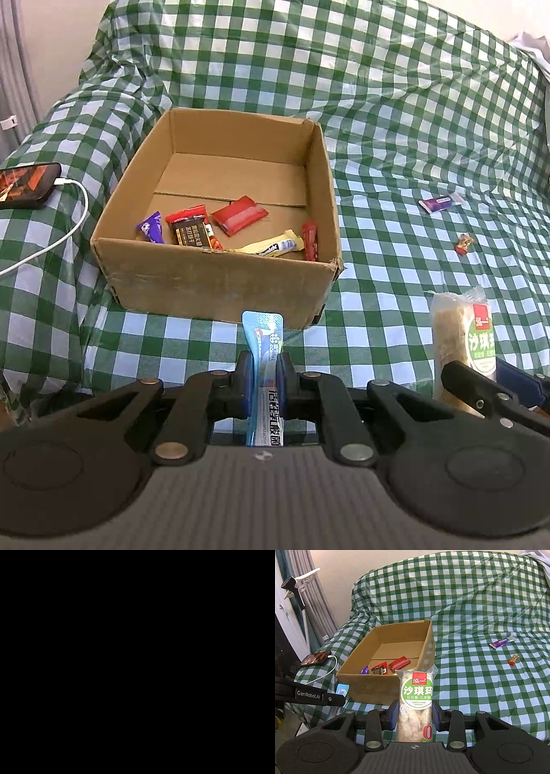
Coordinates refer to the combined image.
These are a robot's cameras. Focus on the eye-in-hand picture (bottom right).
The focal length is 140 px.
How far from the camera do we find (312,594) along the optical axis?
0.820 m

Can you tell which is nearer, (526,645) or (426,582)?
(526,645)

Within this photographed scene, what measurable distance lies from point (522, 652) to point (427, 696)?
0.577m

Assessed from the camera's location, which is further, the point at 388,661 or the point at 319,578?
the point at 319,578

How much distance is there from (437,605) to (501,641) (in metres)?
0.375

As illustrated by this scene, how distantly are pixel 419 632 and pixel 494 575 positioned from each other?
0.534m

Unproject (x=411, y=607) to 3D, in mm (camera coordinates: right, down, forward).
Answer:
(-6, -303, 755)

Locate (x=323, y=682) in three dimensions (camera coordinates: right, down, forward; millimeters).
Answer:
(-318, 70, 428)

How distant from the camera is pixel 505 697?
1.171ft

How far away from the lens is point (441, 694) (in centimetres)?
44.3

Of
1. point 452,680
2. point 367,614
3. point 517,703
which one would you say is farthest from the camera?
point 367,614

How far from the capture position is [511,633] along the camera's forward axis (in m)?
0.584

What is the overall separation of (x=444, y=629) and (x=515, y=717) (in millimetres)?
536

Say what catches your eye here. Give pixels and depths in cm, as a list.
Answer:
- green label (416, 694): 14.5 cm
- phone (316, 659): 47.8 cm
- open cardboard box (371, 687): 41.3 cm

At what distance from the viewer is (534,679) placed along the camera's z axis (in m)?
0.364

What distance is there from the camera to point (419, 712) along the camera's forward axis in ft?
0.434

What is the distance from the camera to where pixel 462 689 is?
0.432 metres

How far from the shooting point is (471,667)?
1.650ft
